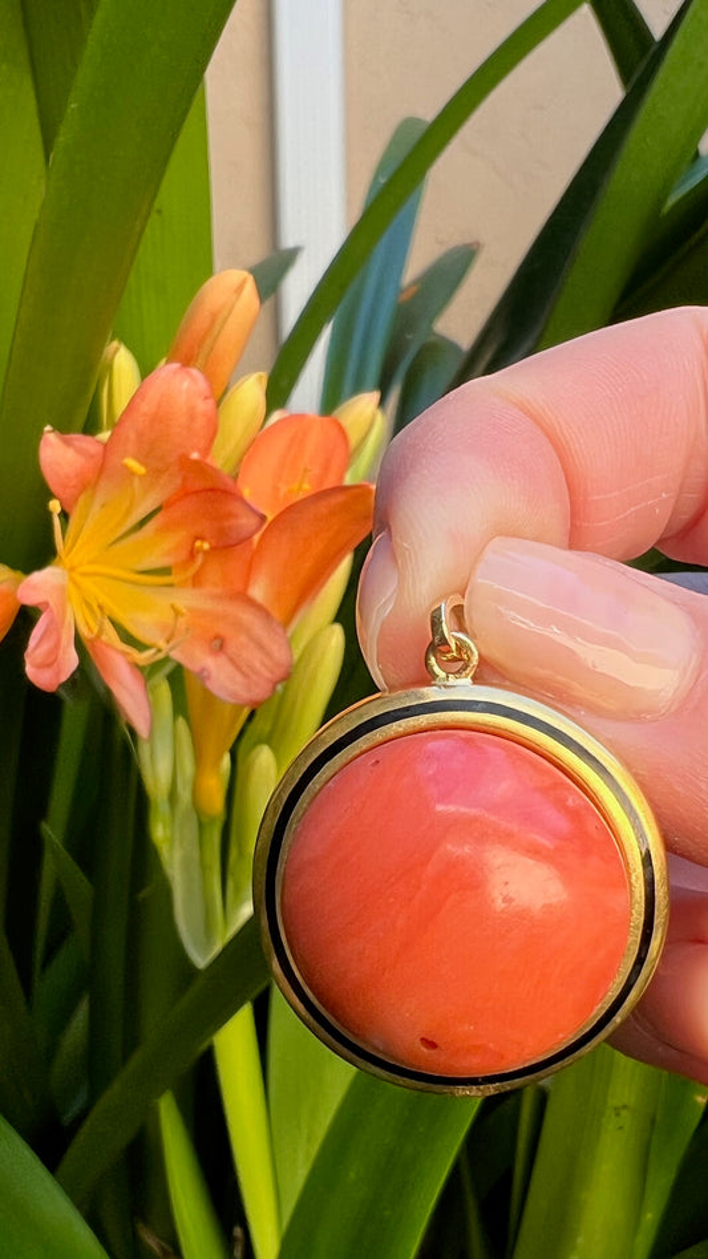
Q: Set the gripper width for the pendant seen at 457,882: how wide is it, in mm?
A: About 27 mm, judging by the image.
Q: To grasp the gold bezel, what opening width is needed, in mm?
A: Around 27 mm across.
Q: How far back from the lens is the gold bezel, in mm?
A: Its depth is about 117 mm.
